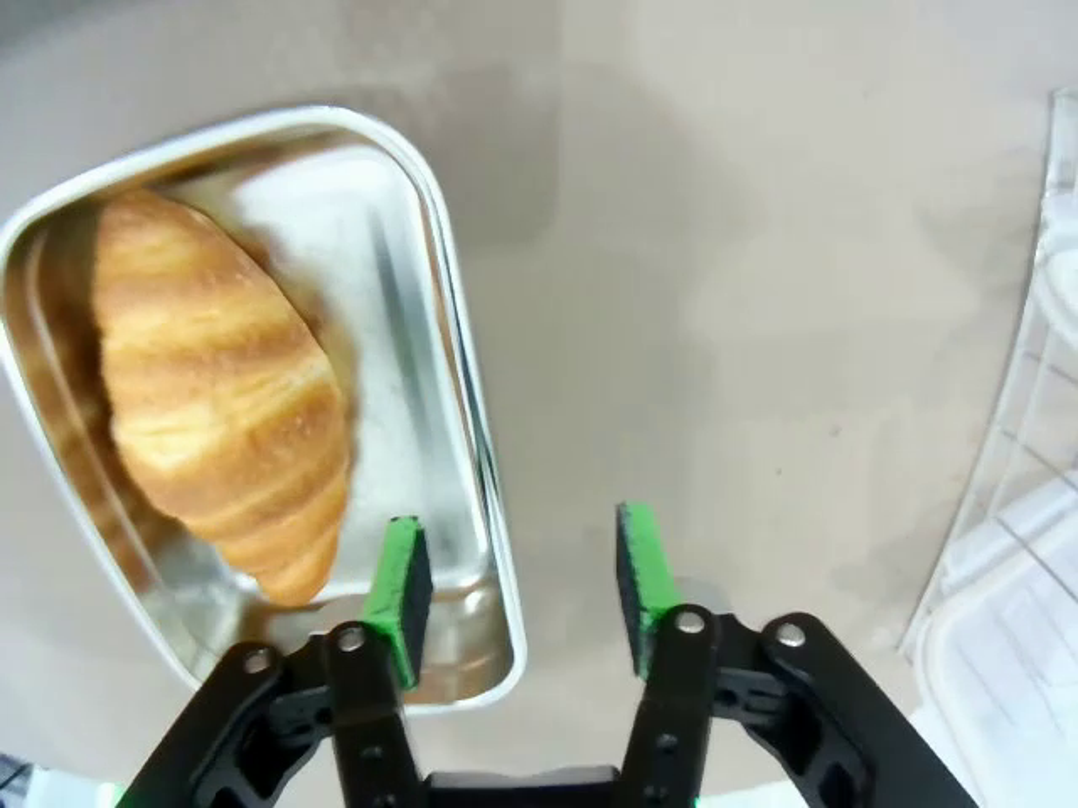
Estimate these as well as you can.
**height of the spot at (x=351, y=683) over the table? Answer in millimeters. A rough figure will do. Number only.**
119

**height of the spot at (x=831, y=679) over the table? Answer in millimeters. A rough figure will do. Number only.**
128

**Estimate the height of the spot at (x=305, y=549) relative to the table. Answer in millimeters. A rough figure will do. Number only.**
30

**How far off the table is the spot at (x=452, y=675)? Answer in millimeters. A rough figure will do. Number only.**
41

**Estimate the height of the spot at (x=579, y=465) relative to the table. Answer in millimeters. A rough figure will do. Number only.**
0

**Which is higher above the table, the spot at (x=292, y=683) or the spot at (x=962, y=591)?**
spot at (x=292, y=683)

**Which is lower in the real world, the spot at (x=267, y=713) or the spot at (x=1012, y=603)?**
spot at (x=1012, y=603)

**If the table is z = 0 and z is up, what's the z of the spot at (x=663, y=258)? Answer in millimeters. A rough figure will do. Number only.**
0

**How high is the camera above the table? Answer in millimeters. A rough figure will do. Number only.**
178

